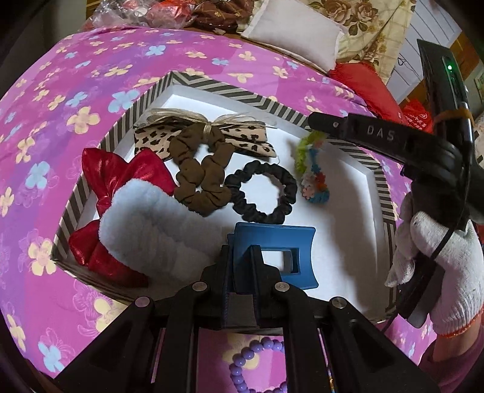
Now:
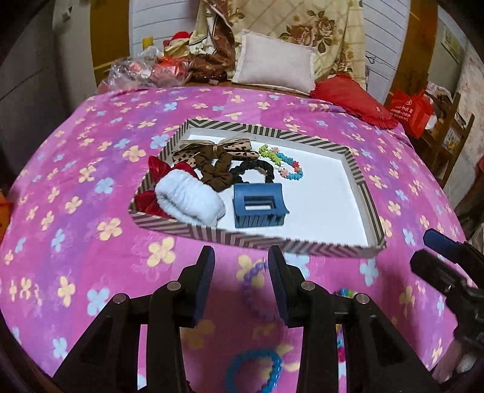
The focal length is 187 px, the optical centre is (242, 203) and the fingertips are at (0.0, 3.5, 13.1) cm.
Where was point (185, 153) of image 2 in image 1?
[155, 129]
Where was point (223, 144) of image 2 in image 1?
[222, 125]
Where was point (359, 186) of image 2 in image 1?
[385, 223]
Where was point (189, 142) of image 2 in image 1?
[166, 113]
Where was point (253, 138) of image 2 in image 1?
[270, 122]
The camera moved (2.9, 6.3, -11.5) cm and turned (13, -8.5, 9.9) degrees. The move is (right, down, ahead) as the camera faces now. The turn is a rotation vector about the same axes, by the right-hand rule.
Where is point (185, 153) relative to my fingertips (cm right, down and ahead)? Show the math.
Same point in image 1: (155, 129)
Lens distortion: large, but it mostly cancels out here
Corrected for the turn = (155, 129) rotated by (-13, 8.5, -9.9) degrees = (184, 189)
Shift in y = 189 - 153 = 36 px
Pixels from centre = 189 - 203 = -14 px
Depth = (focal length * move down - pixels from centre * move ahead) / shift = (187 * 6.3 - (-14) * (-11.5)) / 36 = (1178.1 - 161) / 36 = 1017.1 / 36 = 28.3 cm
Right of the camera ≈ -9.2 cm
Down from the camera ≈ -8.1 cm
Offset = (right, down, depth) - fingertips = (-9.2, -8.1, 28.3) - (0.0, 3.5, 13.1) = (-9.2, -11.6, 15.2) cm
Would the fingertips close on that exact spot? no
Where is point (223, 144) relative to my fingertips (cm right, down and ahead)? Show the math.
Same point in image 1: (222, 125)
Lens distortion: small
Corrected for the turn = (222, 125) rotated by (-13, 8.5, -9.9) degrees = (242, 173)
Shift in y = 173 - 144 = 29 px
Pixels from centre = 173 - 203 = -30 px
Depth = (focal length * move down - pixels from centre * move ahead) / shift = (187 * 6.3 - (-30) * (-11.5)) / 29 = (1178.1 - 345) / 29 = 833.1 / 29 = 28.7 cm
Right of the camera ≈ -3.0 cm
Down from the camera ≈ -9.4 cm
Offset = (right, down, depth) - fingertips = (-3.0, -9.4, 28.7) - (0.0, 3.5, 13.1) = (-3.0, -12.9, 15.6) cm
Would the fingertips close on that exact spot? no
